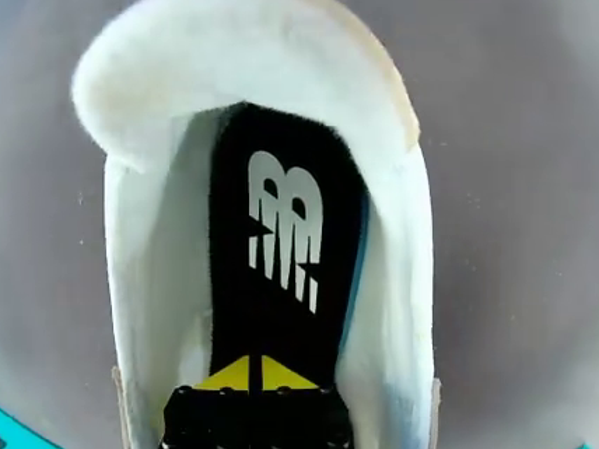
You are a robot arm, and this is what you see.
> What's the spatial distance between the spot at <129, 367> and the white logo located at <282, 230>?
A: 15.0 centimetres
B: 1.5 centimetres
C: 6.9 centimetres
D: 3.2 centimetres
C: 6.9 centimetres
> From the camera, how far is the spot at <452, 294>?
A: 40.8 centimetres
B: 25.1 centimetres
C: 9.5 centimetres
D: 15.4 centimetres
D: 15.4 centimetres
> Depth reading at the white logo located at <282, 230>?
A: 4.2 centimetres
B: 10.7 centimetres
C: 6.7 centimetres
B: 10.7 centimetres
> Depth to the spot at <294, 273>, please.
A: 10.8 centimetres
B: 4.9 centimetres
A: 10.8 centimetres
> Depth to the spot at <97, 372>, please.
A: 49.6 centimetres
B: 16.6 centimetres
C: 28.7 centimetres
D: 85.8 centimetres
B: 16.6 centimetres
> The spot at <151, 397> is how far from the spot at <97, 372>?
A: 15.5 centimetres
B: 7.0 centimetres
A: 15.5 centimetres
